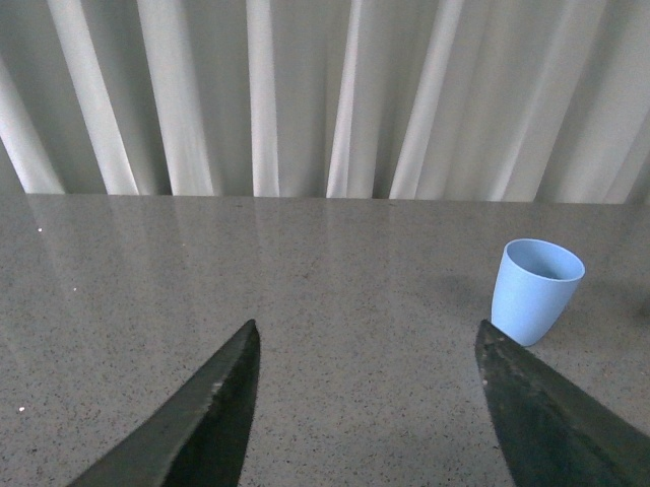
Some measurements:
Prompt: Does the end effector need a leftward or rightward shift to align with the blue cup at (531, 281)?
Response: right

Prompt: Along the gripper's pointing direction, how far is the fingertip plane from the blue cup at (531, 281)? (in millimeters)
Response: 242 millimeters

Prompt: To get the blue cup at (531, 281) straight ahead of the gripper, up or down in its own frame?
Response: down

